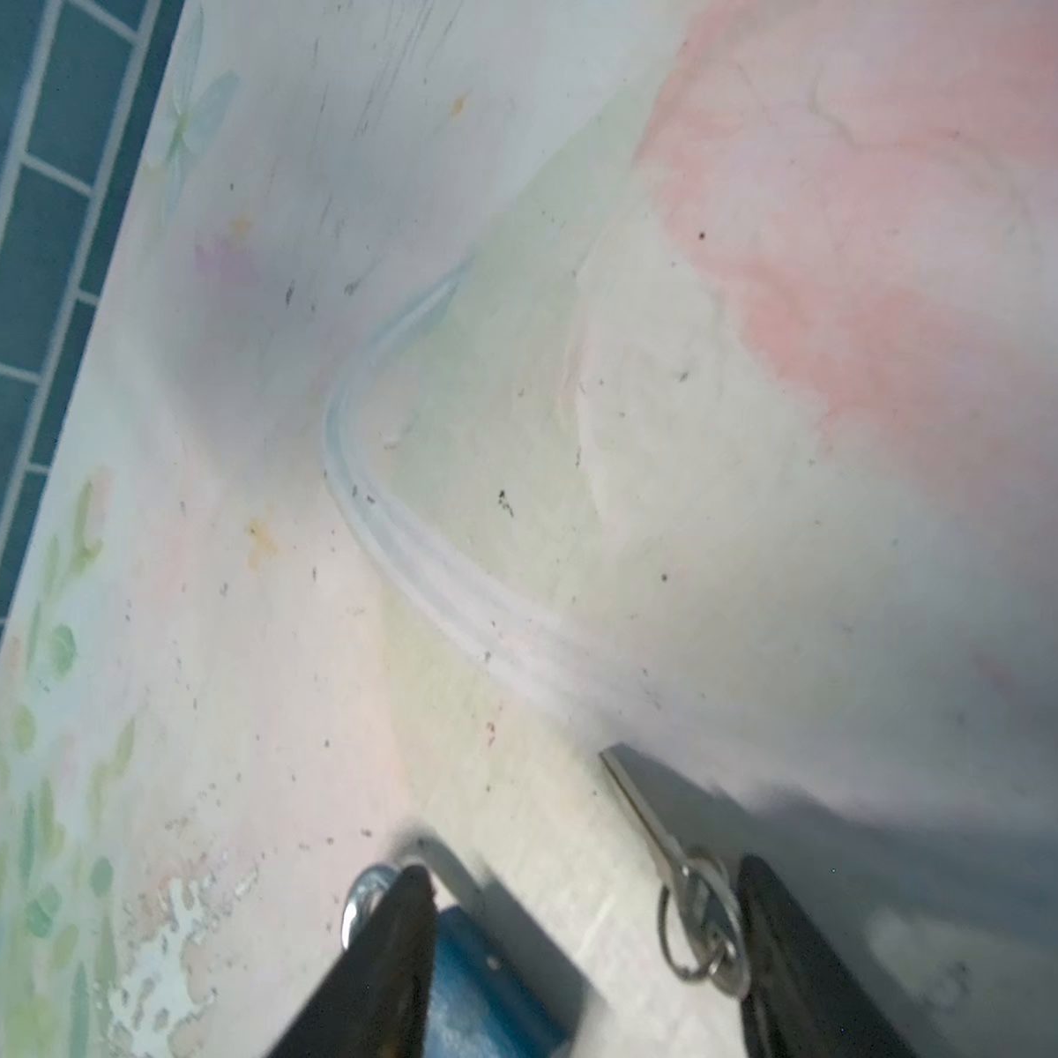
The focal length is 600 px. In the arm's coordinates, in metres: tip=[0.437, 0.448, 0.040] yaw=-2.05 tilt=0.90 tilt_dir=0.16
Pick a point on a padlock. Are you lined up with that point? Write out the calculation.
Padlock: pixel (492, 990)
Spot straight below the gripper: (634, 865)
Offset right in the image ≈ -0.028 m
Offset up in the image ≈ -0.024 m
Image right, in the arm's axes = (cos(yaw), sin(yaw)) = (cos(-2.05), sin(-2.05)) = (-0.461, -0.887)
Image up, in the arm's axes = (-sin(yaw), cos(yaw)) = (0.887, -0.461)
Move = offset right · image right + offset up · image up = -0.028 · (-0.461, -0.887) + (-0.024) · (0.887, -0.461) = (-0.008, 0.036) m
Target = tip + move = (0.437, 0.448) + (-0.008, 0.036) = (0.429, 0.484) m
Length of the move = √((-0.008)² + 0.036²) = 0.037 m
Lined up (within 0.02 m)? 0.037 ≥ 0.02, so no
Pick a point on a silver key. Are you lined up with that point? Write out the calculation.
Silver key: pixel (637, 805)
Spot straight below the gripper: (634, 865)
Offset right in the image ≈ 0.001 m
Offset up in the image ≈ 0.009 m
Image right, in the arm's axes = (cos(yaw), sin(yaw)) = (cos(-2.05), sin(-2.05)) = (-0.461, -0.887)
Image up, in the arm's axes = (-sin(yaw), cos(yaw)) = (0.887, -0.461)
Move = offset right · image right + offset up · image up = 0.001 · (-0.461, -0.887) + 0.009 · (0.887, -0.461) = (0.008, -0.005) m
Target = tip + move = (0.437, 0.448) + (0.008, -0.005) = (0.445, 0.443) m
Length of the move = √(0.008² + (-0.005)²) = 0.009 m
Lined up (within 0.02 m)? 0.009 < 0.02, so yes
